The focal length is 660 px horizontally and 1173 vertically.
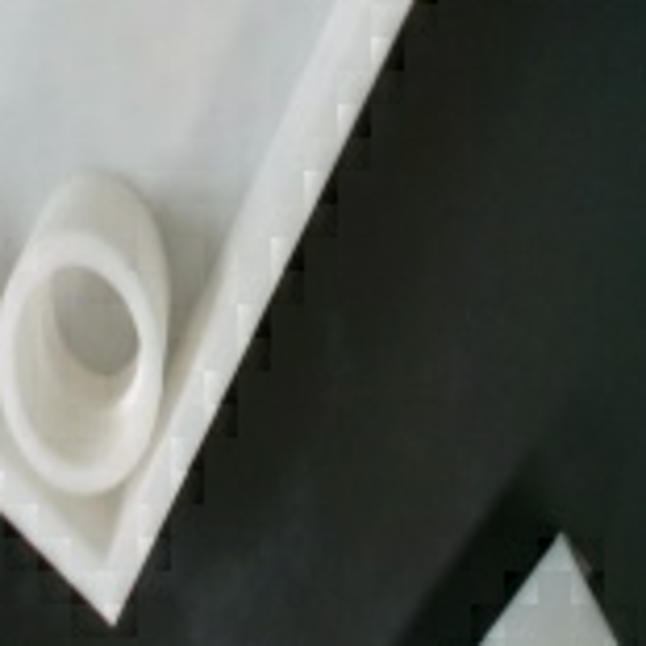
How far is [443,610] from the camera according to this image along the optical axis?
189 millimetres

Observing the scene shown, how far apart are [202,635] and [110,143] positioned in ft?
0.261

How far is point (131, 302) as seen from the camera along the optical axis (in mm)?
130

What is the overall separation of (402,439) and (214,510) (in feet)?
0.167

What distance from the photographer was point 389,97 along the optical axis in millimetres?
157

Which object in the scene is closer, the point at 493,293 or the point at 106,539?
the point at 106,539

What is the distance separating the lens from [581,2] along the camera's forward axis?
160mm

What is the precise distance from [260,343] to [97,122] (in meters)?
0.048

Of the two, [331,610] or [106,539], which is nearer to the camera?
[106,539]

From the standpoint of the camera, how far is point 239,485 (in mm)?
171

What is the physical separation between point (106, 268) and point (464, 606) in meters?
0.116

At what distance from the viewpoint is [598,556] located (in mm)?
194

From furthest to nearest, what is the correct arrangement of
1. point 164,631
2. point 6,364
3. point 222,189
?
point 164,631 > point 222,189 > point 6,364

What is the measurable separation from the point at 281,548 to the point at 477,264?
0.066 metres

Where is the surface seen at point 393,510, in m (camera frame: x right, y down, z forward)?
(0.019, 0.029, 0.180)

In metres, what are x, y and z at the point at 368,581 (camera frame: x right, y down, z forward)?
(0.013, 0.040, 0.183)

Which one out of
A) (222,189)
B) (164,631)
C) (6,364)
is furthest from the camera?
(164,631)

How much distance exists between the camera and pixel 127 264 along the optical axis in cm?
12.9

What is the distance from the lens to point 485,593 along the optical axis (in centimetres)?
19.0

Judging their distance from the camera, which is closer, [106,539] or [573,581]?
[106,539]

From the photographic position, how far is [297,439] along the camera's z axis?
0.171 meters

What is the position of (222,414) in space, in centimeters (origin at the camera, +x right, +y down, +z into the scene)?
(-2.6, 1.3, 16.6)
